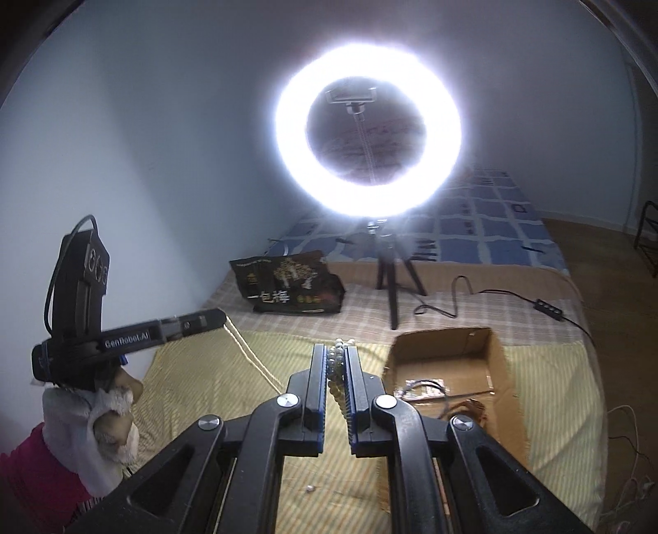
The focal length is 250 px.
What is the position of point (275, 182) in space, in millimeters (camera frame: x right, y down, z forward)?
(-221, -416, 951)

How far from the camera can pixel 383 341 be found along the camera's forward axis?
0.451 meters

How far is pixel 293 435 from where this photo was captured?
67 mm

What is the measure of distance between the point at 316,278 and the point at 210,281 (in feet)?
1.340

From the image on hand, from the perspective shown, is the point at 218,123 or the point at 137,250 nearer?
the point at 137,250

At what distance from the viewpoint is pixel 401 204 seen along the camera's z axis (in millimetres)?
371

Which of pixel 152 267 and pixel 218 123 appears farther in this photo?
pixel 218 123

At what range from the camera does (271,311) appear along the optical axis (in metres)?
0.594

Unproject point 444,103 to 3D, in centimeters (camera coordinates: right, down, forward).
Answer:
(14.7, -23.5, 24.0)

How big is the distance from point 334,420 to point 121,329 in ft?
1.055

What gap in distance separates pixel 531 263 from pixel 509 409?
45.1cm

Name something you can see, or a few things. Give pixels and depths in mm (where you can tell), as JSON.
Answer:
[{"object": "cable", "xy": [519, 294]}, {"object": "strand", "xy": [251, 357]}, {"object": "box", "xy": [498, 366], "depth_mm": 299}]

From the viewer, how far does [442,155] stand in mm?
292

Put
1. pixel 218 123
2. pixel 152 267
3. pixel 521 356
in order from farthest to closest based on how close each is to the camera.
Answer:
pixel 218 123, pixel 152 267, pixel 521 356

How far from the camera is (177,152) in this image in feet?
1.792

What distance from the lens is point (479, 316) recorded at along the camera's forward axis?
0.426 meters

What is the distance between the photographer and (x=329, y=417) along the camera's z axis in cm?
35.5

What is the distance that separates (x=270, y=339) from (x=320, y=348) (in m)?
0.434
